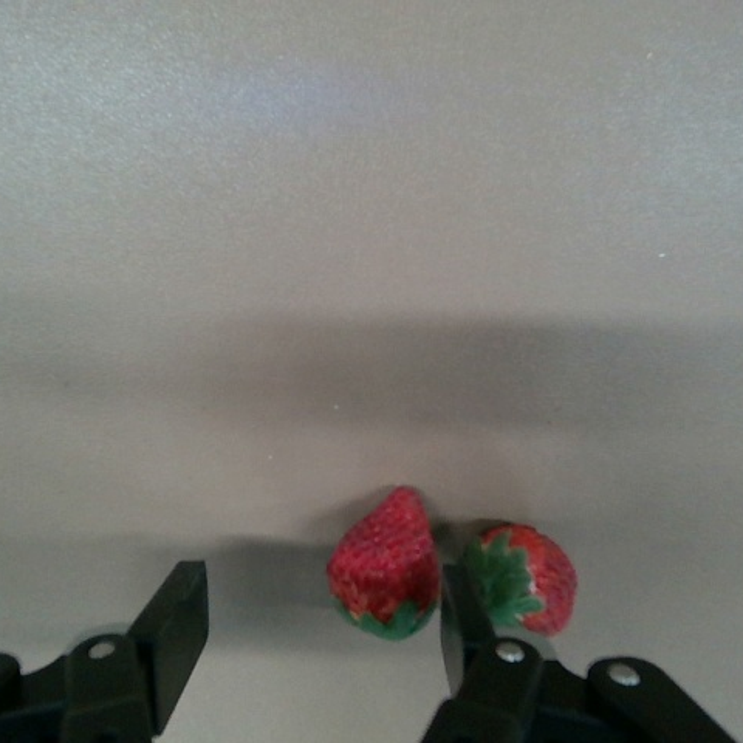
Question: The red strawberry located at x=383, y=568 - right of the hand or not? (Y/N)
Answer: Y

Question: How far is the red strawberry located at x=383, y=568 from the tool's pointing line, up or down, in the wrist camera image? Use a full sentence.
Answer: The vertical component of the red strawberry located at x=383, y=568's offset from the gripper axis, in the wrist image, is 11 mm up.

